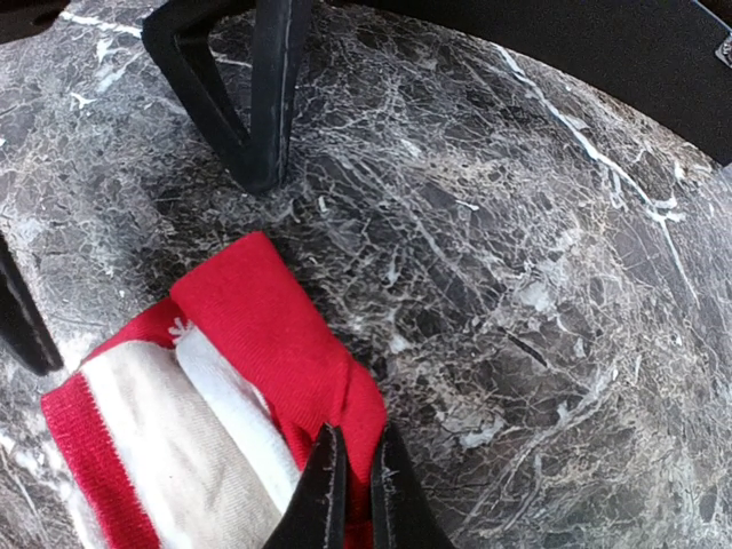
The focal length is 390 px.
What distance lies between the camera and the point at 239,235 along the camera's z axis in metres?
0.12

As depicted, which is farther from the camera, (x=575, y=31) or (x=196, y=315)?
(x=575, y=31)

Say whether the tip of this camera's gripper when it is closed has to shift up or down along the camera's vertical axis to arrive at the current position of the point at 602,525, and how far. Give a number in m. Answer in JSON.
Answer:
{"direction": "down", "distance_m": 0.036}

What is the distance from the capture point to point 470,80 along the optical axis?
0.508 ft

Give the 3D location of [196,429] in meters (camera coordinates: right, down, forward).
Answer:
(-0.038, 0.037, 0.083)

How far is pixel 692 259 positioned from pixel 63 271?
0.864ft

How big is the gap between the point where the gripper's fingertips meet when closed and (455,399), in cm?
3.6

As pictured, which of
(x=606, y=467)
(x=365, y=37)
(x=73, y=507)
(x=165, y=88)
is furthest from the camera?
(x=365, y=37)

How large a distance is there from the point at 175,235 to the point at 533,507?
0.469 ft

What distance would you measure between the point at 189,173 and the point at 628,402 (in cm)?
17.7

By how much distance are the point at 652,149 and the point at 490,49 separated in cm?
10.3

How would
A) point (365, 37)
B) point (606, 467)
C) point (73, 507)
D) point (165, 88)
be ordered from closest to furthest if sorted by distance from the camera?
point (73, 507) < point (606, 467) < point (165, 88) < point (365, 37)

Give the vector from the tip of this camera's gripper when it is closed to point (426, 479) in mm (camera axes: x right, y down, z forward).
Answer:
(20, 7, 7)

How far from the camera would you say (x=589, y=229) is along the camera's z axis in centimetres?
13.6

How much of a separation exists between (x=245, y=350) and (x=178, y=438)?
2.8cm

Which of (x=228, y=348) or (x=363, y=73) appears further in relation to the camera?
(x=363, y=73)

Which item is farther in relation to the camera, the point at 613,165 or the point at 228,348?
the point at 613,165

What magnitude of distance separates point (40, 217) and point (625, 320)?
0.22m

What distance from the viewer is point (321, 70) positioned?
0.480 ft

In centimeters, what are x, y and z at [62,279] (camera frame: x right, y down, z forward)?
(-9.7, 0.2, 10.6)

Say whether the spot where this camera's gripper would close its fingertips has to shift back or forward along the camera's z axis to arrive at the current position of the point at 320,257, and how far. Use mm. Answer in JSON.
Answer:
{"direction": "forward", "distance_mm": 25}

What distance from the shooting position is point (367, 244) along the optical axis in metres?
0.12

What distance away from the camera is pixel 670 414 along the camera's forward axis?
0.375ft

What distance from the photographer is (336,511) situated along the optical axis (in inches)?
2.36

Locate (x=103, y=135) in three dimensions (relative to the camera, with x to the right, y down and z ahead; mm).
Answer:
(-98, -54, 125)

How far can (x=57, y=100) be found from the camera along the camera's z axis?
12.9cm

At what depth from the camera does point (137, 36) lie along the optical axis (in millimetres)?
146
